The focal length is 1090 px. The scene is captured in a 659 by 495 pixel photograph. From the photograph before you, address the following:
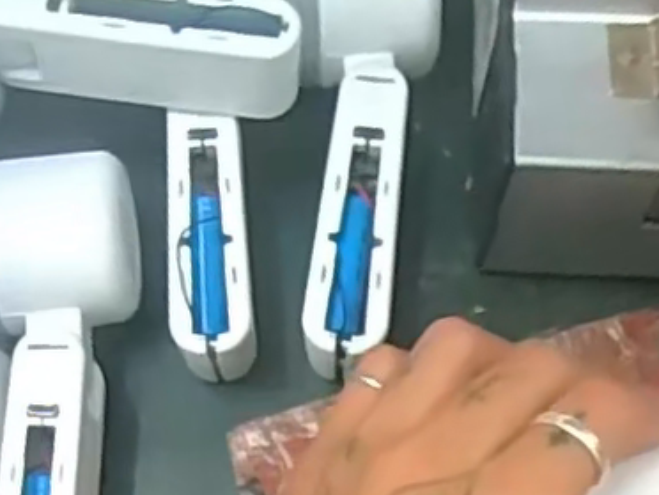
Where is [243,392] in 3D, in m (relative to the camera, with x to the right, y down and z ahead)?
(-0.030, 0.051, 0.375)

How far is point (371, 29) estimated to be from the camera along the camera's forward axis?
1.276 ft

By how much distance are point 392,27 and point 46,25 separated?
120 mm

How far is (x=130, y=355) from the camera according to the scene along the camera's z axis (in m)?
0.382

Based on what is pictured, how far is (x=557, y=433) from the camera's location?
261mm

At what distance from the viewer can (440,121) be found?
1.381 feet

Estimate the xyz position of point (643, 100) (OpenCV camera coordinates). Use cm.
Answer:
(9.3, -4.3, 33.3)

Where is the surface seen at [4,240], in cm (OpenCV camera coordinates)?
(-10.3, -0.2, 34.1)

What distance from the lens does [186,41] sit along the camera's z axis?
1.119ft

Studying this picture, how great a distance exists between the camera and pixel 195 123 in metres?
0.373

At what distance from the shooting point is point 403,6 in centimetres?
38.7

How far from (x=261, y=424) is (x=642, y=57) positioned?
0.157 metres

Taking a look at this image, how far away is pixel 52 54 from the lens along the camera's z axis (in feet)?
1.149

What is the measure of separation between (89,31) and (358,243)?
0.359 ft

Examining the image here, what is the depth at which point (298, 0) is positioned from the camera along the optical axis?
38.6 centimetres
